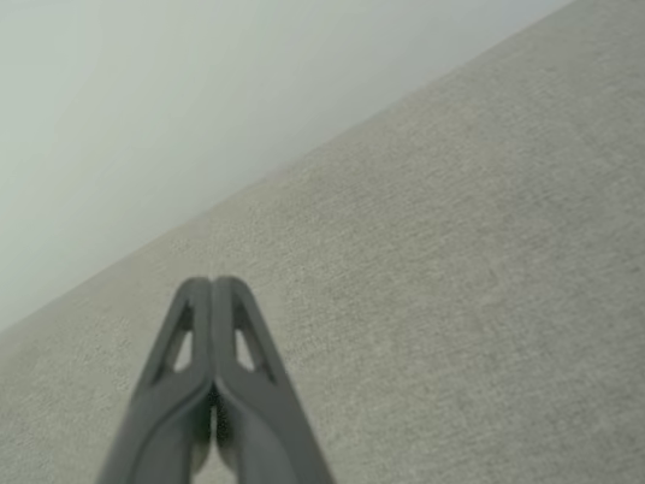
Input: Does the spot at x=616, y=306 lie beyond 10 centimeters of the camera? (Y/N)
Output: Y
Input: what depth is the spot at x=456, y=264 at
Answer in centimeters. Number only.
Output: 28.8
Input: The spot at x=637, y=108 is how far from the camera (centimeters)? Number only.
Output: 30.9
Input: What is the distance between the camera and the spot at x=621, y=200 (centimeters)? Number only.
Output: 27.0
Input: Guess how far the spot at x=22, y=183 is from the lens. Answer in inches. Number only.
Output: 27.1
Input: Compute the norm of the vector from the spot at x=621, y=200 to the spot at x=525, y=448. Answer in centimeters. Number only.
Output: 11.8
